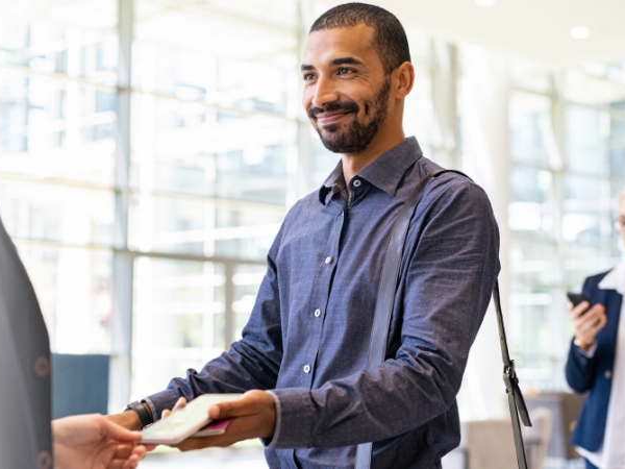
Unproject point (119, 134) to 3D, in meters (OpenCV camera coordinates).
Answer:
(-2.19, -1.13, 10.83)

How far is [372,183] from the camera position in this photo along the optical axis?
2025 millimetres

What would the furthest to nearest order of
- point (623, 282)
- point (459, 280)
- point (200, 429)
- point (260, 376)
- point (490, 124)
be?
point (490, 124), point (623, 282), point (260, 376), point (459, 280), point (200, 429)

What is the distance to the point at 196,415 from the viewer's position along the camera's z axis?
1.47 metres

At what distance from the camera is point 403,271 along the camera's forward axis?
72.7 inches

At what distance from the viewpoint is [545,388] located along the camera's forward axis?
15.8 m

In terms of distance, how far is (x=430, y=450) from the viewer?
1869 mm

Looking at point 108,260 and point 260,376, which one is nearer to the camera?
point 260,376

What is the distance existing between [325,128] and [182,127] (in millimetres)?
9826

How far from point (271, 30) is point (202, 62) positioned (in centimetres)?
112

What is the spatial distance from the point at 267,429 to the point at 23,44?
31.2 ft

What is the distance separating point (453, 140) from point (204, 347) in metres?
5.15

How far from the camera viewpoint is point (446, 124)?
1444 cm

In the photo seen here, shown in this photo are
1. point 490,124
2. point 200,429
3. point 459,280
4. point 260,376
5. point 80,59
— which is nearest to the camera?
point 200,429

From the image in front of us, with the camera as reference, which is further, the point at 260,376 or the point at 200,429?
the point at 260,376

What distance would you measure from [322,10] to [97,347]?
17.0 feet

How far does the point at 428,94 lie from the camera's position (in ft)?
47.5

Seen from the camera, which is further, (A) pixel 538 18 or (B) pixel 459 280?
(A) pixel 538 18

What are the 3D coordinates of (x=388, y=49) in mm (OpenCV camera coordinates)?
(163, -398, 2022)

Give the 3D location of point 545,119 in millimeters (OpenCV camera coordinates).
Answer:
(4110, -2034, 16428)

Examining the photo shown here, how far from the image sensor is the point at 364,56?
6.48ft

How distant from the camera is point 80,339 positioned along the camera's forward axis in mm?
10733

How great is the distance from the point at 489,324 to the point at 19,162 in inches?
254
